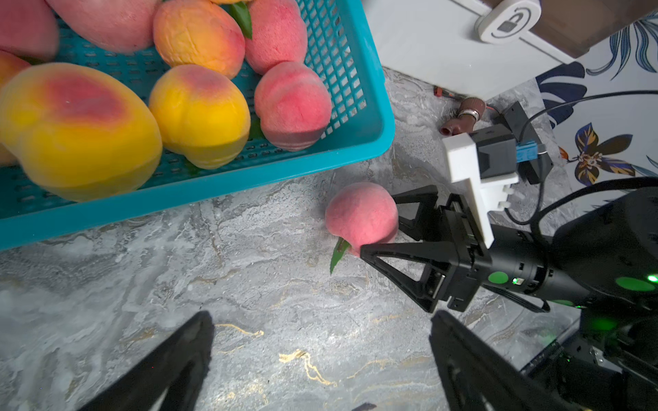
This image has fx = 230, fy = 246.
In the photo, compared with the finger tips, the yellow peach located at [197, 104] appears higher.
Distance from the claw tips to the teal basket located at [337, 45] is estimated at 241 mm.
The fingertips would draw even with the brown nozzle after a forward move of 320 mm.
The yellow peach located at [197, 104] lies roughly 170 mm from the fingertips.
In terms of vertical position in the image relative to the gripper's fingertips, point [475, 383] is further down.
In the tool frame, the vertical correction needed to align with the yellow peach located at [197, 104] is 66 mm up.
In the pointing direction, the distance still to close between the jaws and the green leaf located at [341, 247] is 138 mm.
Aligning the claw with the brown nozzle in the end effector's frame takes 224 mm right and 14 mm up.
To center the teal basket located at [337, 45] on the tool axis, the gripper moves 14 mm right and 110 mm up.
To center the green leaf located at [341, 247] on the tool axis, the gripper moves 19 mm right and 74 mm down.
